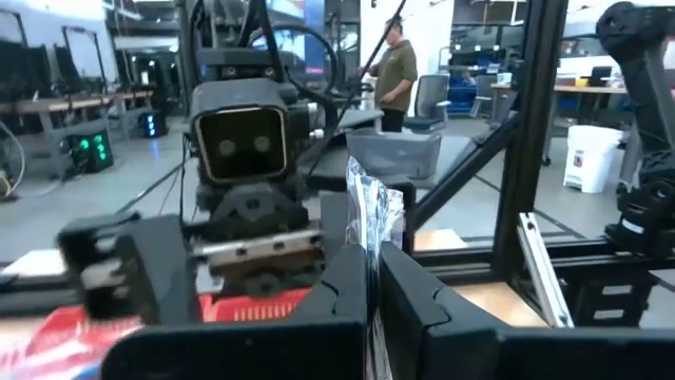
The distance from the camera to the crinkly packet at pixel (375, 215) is 10.8cm.
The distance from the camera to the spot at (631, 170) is 316.3cm.
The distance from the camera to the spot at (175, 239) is 16.0cm.
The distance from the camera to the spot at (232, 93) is 18.2cm.
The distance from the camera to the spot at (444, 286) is 7.4cm.
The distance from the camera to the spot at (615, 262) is 50.1cm.
